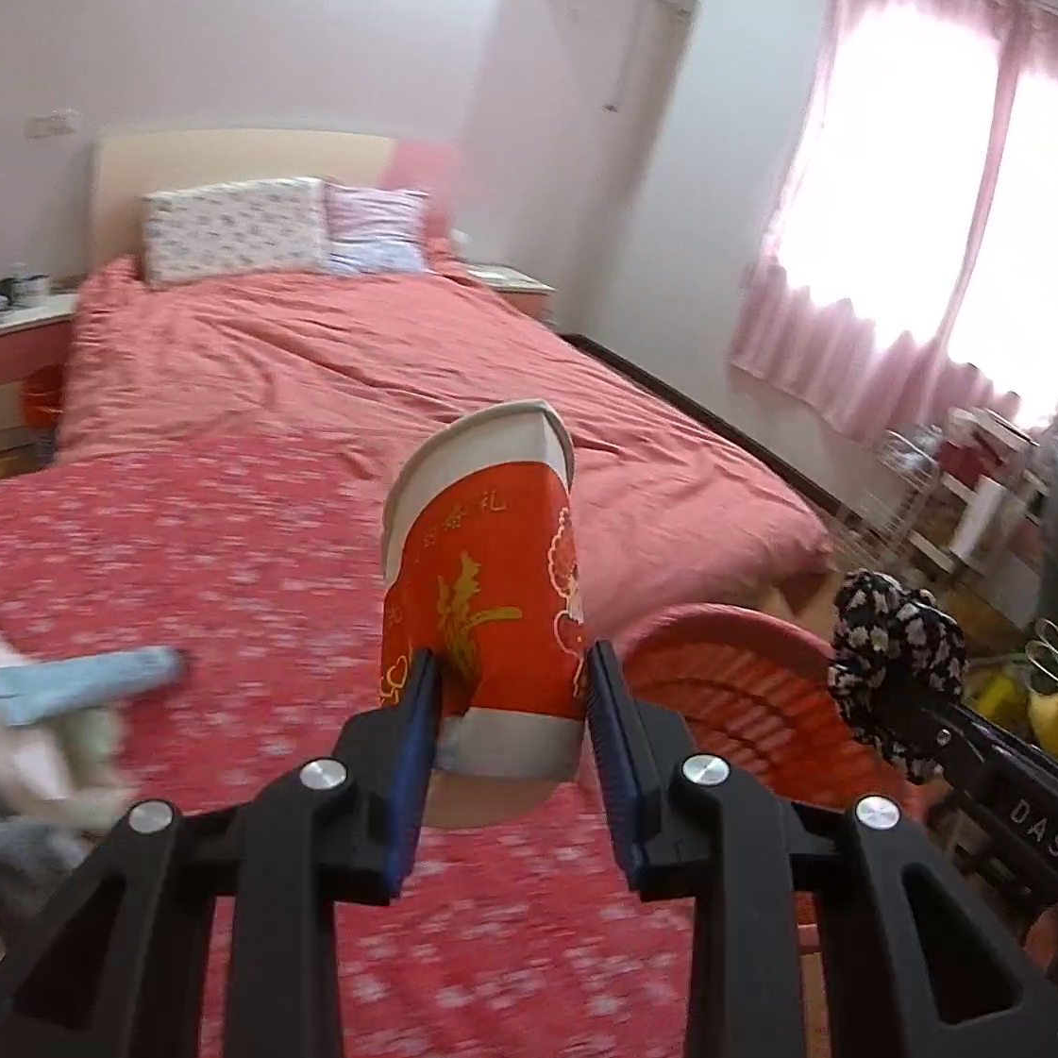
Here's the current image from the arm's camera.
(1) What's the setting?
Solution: A bedroom
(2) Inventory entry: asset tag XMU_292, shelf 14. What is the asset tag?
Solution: XMU_292
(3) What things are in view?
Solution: Paper cup, bed, pillows, basket, curtains, gripper
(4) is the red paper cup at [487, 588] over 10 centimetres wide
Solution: No.
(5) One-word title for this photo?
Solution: Grasp
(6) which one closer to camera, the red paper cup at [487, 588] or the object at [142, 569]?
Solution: red paper cup
